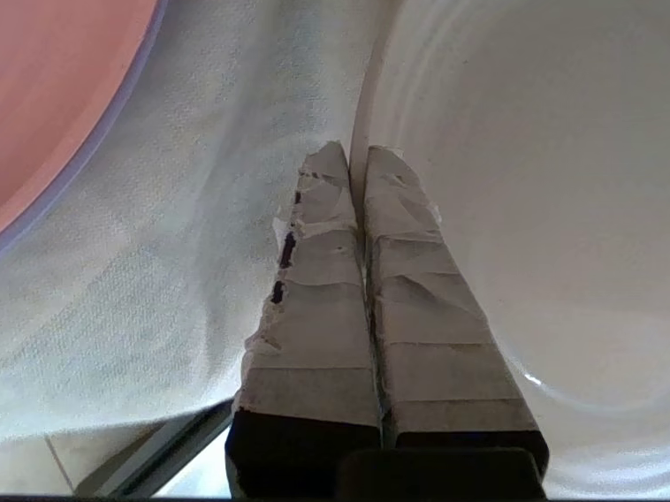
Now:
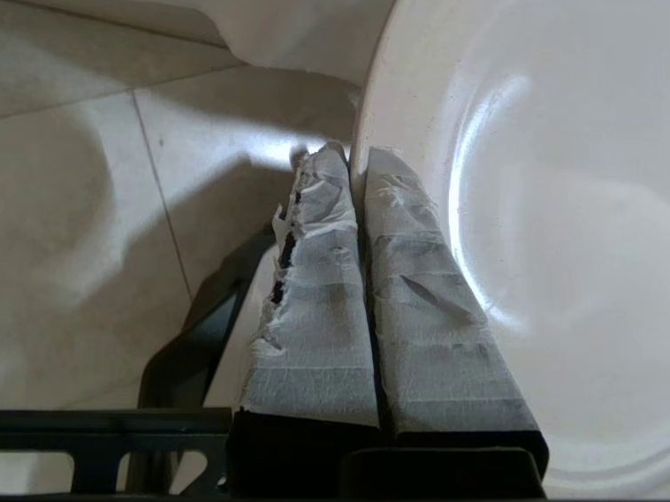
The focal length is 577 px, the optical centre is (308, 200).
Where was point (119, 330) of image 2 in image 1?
out of view
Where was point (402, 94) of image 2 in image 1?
moved
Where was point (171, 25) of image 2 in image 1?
out of view
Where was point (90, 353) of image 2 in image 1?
out of view
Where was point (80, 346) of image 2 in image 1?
out of view
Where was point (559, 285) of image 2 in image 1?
out of view
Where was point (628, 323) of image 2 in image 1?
out of view
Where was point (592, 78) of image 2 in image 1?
out of view
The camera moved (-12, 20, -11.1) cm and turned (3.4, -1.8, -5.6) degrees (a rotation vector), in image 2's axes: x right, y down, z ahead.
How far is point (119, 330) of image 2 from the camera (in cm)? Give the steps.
Same point in image 1: out of view, so can't triangulate
Estimated depth ≈ 68.7 cm
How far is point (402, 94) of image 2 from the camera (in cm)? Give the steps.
Same point in image 1: it moved, so can't triangulate
Estimated depth ≈ 14.1 cm
